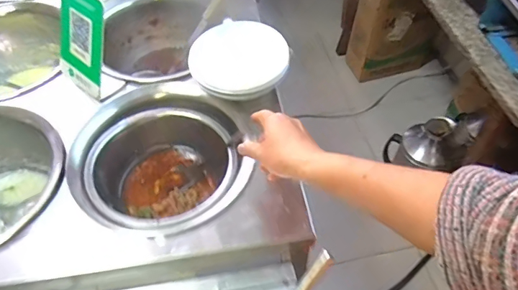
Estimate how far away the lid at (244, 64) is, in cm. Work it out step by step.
Edges: (187, 59), (290, 59)
Actual size ≈ 15.9 cm
Size in pixels = 290 - 187 = 103 px
Focal length ≈ 440 px
Distance from the camera = focal length × actual size / size in pixels = 440 × 15.9 / 103 = 67.9 cm
